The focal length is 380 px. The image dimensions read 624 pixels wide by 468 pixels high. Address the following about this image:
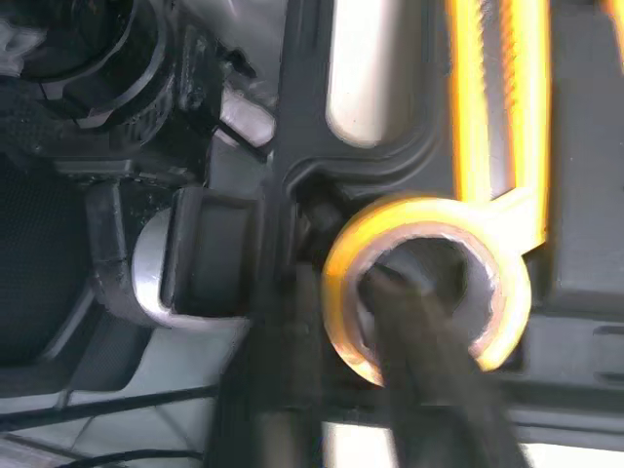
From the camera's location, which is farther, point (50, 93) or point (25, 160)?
point (25, 160)

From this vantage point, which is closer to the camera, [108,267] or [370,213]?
[370,213]

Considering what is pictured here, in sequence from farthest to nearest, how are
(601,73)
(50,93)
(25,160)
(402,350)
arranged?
(25,160) > (50,93) > (601,73) > (402,350)

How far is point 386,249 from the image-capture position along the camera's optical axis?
94 mm

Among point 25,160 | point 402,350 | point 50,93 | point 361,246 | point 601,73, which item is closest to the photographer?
point 402,350

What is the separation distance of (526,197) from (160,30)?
0.19m

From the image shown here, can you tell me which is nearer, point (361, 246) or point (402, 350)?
point (402, 350)

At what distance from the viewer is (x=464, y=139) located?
0.368 ft

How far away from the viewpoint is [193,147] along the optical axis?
9.49 inches

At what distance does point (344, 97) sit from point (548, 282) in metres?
0.08

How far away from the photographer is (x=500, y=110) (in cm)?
11.6

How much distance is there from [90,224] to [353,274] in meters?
0.20

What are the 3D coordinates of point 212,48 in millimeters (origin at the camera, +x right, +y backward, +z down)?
(-63, -242, -119)

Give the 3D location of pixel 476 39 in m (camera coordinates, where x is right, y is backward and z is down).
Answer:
(0.052, -0.119, -0.062)

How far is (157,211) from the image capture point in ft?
0.79

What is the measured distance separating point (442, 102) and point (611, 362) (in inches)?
3.43

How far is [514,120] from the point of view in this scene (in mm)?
112

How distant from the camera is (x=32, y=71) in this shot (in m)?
0.16

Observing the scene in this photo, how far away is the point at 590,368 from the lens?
0.341 ft

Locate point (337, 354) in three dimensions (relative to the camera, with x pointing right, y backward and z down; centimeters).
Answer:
(0.7, -9.5, 3.0)

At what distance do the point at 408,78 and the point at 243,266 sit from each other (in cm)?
8.5

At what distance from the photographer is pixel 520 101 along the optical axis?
112 mm

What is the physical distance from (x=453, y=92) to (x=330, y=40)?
41 mm
